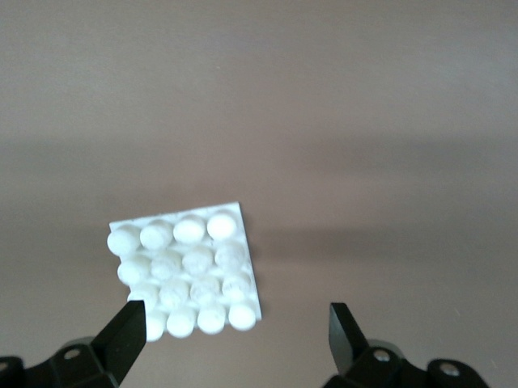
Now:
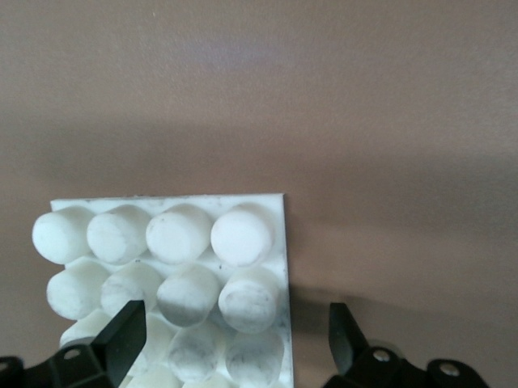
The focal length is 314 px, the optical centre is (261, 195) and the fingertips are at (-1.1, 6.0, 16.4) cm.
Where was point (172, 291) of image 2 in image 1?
[190, 258]
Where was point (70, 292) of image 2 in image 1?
[132, 270]
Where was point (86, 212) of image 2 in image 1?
[134, 227]
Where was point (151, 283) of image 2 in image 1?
[177, 258]
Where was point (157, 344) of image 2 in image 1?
[183, 291]
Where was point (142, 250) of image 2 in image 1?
[170, 241]
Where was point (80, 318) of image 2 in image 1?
[139, 284]
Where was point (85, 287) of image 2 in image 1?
[140, 266]
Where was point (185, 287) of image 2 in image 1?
[197, 255]
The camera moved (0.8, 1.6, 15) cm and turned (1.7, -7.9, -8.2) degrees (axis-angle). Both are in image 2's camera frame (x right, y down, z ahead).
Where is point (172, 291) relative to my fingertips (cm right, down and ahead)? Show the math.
Same point in image 1: (190, 258)
Lens distortion: small
With the camera's turn undone = (190, 258) rotated by (-1.7, 7.9, 8.2) degrees = (225, 259)
Parallax in x = 225 - 172 = 53 px
Pixels from centre = 225 - 261 = -36 px
Depth = (focal length * move right - pixels from centre * move ahead) / parallax = (314 * 0.8 - (-36) * 15) / 53 = (251.2 - (-540)) / 53 = 791.2 / 53 = 14.9 cm
Right of the camera = (x - centre x) * depth / focal length = (172 - 261) * 14.9 / 314 = -4.2 cm
Down from the camera = (y - centre y) * depth / focal length = (291 - 195) * 14.9 / 314 = 4.6 cm
Offset = (right, down, depth) - fingertips = (-4.2, 4.6, 14.9) - (-1.1, 6.0, 16.4) = (-3.1, -1.4, -1.5) cm
Would closing now pinch that exact spot? maybe
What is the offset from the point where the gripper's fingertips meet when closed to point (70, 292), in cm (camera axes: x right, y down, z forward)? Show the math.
Same point in image 1: (132, 270)
Lens distortion: small
With the camera's turn undone = (132, 270) rotated by (-1.7, 7.9, 8.2) degrees = (170, 261)
Parallax in x = 170 - 70 = 100 px
Pixels from centre = 170 - 261 = -91 px
Depth = (focal length * move right - pixels from centre * move ahead) / parallax = (314 * 0.8 - (-91) * 15) / 100 = (251.2 - (-1365)) / 100 = 1616.2 / 100 = 16.2 cm
Right of the camera = (x - centre x) * depth / focal length = (70 - 261) * 16.2 / 314 = -9.9 cm
Down from the camera = (y - centre y) * depth / focal length = (292 - 195) * 16.2 / 314 = 5.0 cm
Offset = (right, down, depth) - fingertips = (-9.9, 5.0, 16.2) - (-1.1, 6.0, 16.4) = (-8.8, -1.0, -0.2) cm
Would closing now pinch that exact spot? no
